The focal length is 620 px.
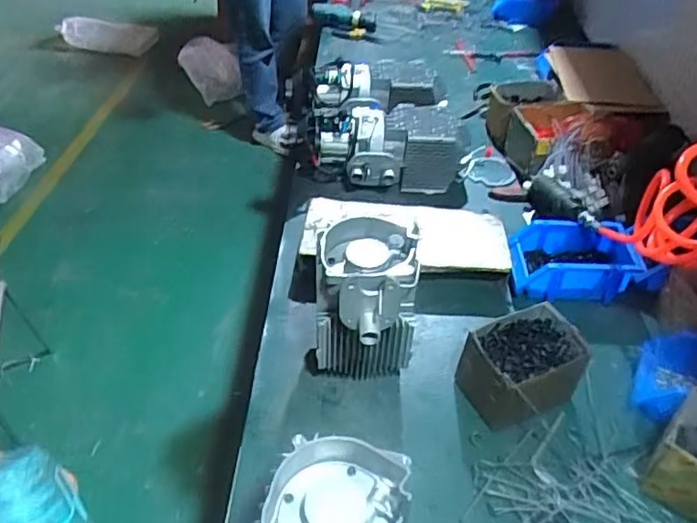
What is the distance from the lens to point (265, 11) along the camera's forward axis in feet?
7.854

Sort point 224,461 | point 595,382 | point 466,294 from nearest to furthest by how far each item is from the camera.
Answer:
point 595,382
point 466,294
point 224,461

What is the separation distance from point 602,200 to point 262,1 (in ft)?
5.504

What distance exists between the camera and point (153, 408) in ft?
5.735

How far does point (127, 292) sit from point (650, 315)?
1542 mm

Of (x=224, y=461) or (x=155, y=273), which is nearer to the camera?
(x=224, y=461)

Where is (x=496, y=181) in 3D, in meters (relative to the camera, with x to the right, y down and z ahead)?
(0.300, -0.162, 1.247)

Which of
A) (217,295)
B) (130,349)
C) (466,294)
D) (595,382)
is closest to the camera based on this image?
(595,382)

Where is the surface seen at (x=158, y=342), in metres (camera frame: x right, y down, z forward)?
(-0.580, 0.248, 1.881)

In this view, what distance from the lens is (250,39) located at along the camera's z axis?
2.409m

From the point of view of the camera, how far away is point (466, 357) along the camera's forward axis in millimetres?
838

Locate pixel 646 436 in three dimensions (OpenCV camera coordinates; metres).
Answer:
(0.380, 0.224, 0.785)

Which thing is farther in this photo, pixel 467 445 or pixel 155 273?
pixel 155 273

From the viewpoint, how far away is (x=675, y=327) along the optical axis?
888mm

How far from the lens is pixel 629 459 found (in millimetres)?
759

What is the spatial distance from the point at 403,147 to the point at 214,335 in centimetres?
101.7

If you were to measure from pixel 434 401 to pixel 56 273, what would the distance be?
1533 mm

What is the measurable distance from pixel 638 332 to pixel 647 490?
27.9cm

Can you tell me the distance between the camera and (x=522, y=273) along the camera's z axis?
1008 millimetres

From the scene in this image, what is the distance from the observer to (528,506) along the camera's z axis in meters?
0.710

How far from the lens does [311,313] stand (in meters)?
0.951

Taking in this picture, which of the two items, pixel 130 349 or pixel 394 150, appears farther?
pixel 130 349

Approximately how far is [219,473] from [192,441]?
0.161 metres
